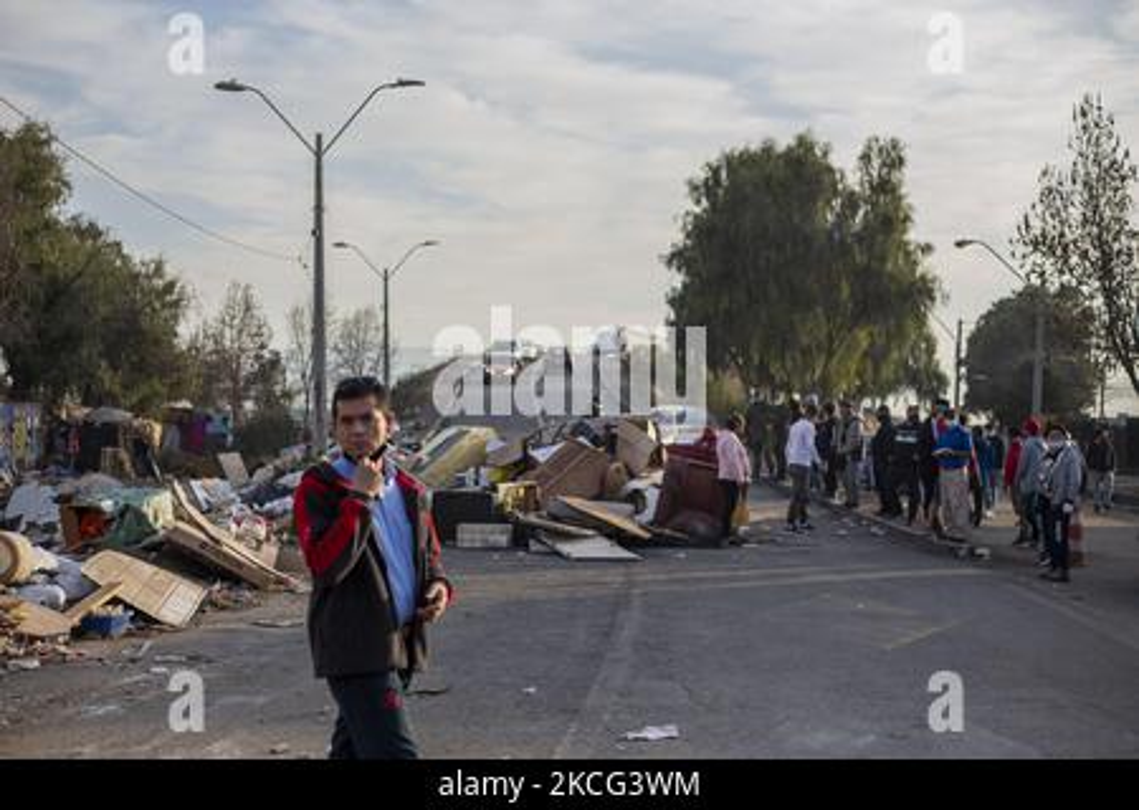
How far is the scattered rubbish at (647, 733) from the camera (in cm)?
749.4
